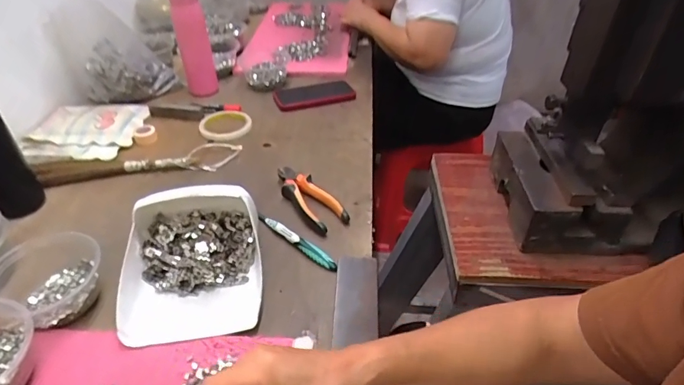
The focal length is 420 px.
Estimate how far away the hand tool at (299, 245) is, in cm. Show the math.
Opposite edges: (260, 213), (336, 270)
Actual span parallel to the image plane ≈ 12.7 cm
Span in the image = √((336 − 260)² + (270 − 213)²) = 95 px
Distance from the camera = focal length × actual span / span in the image = 420 × 12.7 / 95 = 56.1 cm
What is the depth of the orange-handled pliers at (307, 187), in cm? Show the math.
Opposite edges: (287, 167), (345, 225)
Actual span parallel to the image plane ≈ 12.3 cm
Span in the image = √((345 − 287)² + (225 − 167)²) = 82 px
Distance from the camera = focal length × actual span / span in the image = 420 × 12.3 / 82 = 63.0 cm
